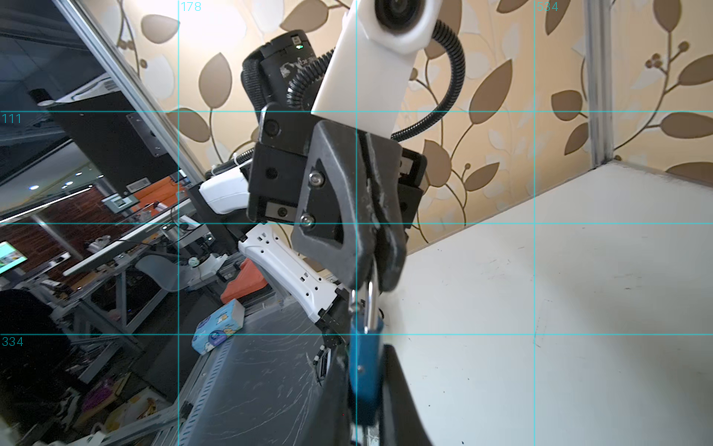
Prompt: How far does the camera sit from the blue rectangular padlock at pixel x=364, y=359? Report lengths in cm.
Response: Approx. 8 cm

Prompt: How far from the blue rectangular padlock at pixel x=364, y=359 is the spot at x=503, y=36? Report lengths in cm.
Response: Approx. 75 cm

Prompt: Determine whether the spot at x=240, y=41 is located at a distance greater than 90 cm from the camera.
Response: No

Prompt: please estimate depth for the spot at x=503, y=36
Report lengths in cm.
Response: Approx. 59 cm

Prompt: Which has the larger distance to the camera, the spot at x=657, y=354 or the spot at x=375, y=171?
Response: The spot at x=657, y=354

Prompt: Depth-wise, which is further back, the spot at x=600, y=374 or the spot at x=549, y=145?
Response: The spot at x=549, y=145

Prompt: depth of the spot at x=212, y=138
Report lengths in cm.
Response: Approx. 64 cm

